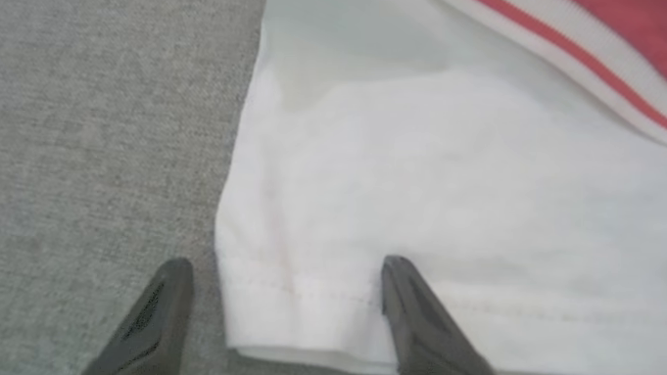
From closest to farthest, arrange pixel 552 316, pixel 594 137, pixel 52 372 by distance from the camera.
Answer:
pixel 52 372
pixel 552 316
pixel 594 137

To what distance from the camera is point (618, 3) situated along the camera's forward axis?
0.133m

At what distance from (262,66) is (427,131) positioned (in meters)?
0.046

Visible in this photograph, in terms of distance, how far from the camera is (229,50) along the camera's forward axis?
132 mm

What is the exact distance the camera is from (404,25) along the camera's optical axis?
0.429 feet

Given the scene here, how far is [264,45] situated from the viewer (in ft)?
0.423

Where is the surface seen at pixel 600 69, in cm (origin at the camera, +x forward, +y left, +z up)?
(13.1, -6.8, 3.0)

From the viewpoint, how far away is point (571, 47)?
0.131 metres

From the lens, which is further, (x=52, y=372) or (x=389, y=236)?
(x=389, y=236)

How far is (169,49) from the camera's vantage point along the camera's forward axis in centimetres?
12.9

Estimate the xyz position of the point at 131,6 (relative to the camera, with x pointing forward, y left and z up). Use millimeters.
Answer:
(136, 57, 52)

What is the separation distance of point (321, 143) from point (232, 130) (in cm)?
2.2

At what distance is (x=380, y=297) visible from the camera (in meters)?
0.101

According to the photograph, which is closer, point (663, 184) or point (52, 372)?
point (52, 372)

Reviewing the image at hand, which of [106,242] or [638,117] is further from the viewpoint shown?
[638,117]

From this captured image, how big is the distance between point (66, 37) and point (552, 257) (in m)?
0.134

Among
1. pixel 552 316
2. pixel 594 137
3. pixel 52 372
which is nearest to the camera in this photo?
pixel 52 372

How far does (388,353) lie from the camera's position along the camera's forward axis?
94 millimetres

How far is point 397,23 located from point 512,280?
0.232 ft

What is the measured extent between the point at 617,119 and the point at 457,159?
45mm

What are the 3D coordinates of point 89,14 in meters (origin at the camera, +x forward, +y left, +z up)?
(0.132, 0.068, 0.049)

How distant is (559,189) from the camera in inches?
4.75
